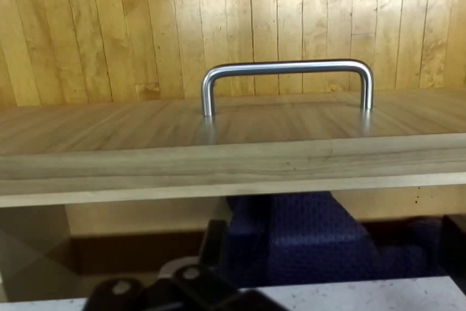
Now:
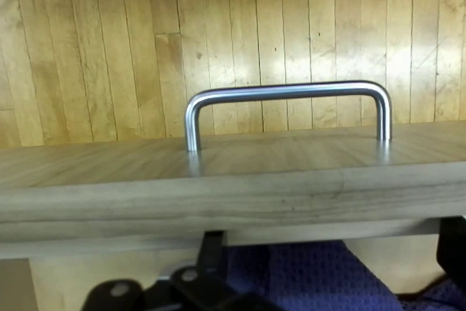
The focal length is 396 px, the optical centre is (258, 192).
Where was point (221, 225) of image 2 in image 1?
moved
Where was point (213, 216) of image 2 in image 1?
moved
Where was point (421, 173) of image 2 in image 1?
moved
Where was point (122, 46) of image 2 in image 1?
out of view
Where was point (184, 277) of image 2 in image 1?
on the gripper
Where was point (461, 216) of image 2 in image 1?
moved
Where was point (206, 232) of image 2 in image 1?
on the gripper
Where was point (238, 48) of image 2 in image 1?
out of view
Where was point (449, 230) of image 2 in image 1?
on the gripper
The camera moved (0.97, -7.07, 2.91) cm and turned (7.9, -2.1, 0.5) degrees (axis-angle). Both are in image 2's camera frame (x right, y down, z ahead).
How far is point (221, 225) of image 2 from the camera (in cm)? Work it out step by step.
In image 1: it moved, so can't triangulate
Depth ≈ 14.6 cm
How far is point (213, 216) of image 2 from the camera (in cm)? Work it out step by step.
In image 1: it moved, so can't triangulate
Depth ≈ 14.5 cm
